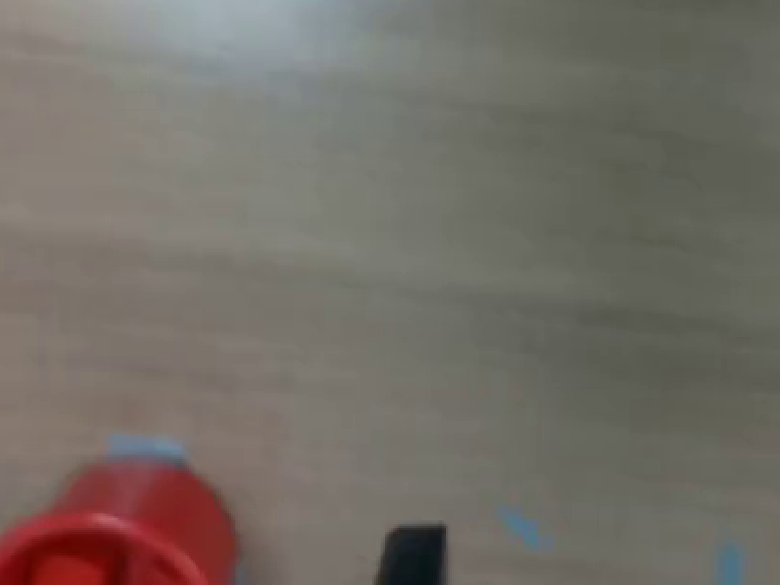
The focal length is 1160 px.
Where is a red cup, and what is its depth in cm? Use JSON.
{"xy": [138, 536], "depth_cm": 42.8}
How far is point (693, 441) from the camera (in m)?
0.51
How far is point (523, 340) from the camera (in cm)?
49.6
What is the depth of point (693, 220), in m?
0.50
